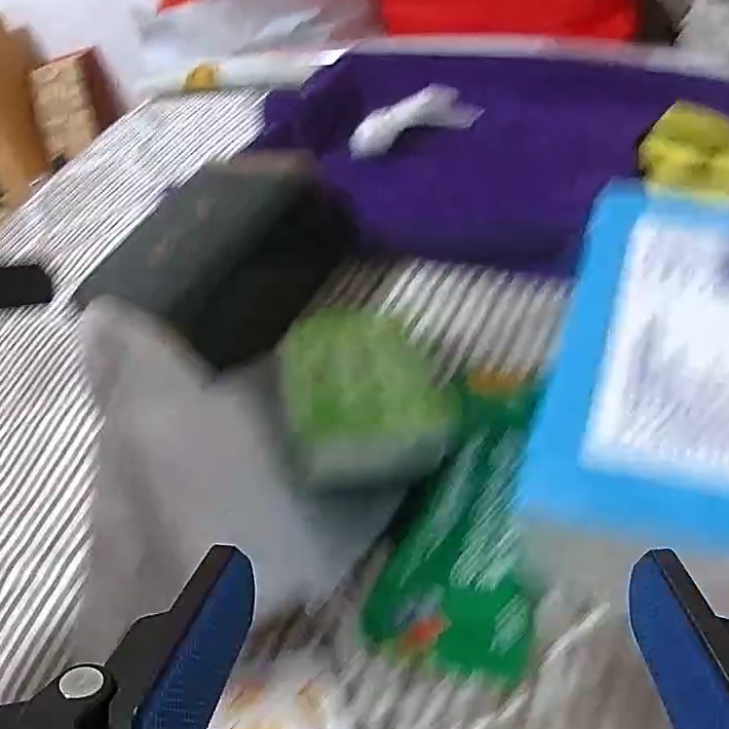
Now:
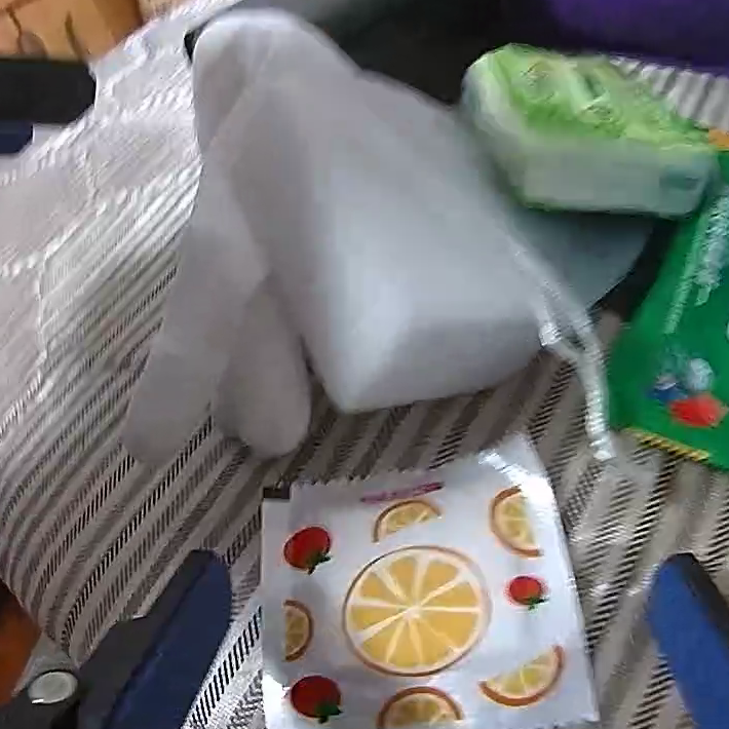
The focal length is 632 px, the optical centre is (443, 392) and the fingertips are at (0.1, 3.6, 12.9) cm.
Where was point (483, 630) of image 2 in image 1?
out of view
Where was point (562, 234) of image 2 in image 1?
[335, 506]
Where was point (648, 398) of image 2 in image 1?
[389, 631]
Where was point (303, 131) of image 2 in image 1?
[155, 458]
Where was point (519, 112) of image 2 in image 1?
[305, 404]
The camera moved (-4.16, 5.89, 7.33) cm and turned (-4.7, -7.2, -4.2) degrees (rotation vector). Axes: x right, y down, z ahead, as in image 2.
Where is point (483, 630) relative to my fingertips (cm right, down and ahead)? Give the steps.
In image 1: out of view, so can't triangulate
Estimated depth: about 12.0 cm
Right of the camera: about 0.8 cm
Down from the camera: about 4.8 cm
Offset = (right, down, depth) - fingertips = (0.8, 4.8, 12.0) - (0.1, 3.6, 12.9) = (0.7, 1.2, -0.9) cm
Between the fingers? yes
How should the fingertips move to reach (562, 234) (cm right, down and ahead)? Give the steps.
In image 1: (335, 506)
Lens distortion: small
Corrected for the turn = (335, 506) rotated by (4.7, 7.2, 4.2) degrees = (410, 447)
Disparity in y = 447 - 234 = 213 px
Pixels from centre = 447 - 392 = 55 px
Depth = (focal length * move down - pixels from centre * move ahead) / disparity = (632 * 5.89 - 55 * 7.33) / 213 = (3722.48 - 403.15) / 213 = 3319.33 / 213 = 15.6 cm
Right of the camera = (x - centre x) * depth / focal length = (562 - 443) * 15.6 / 632 = 2.9 cm
Down from the camera = (y - centre y) * depth / focal length = (234 - 392) * 15.6 / 632 = -3.9 cm
Offset = (right, down, depth) - fingertips = (2.9, -3.9, 15.6) - (0.1, 3.6, 12.9) = (2.8, -7.5, 2.7) cm
Between the fingers? no
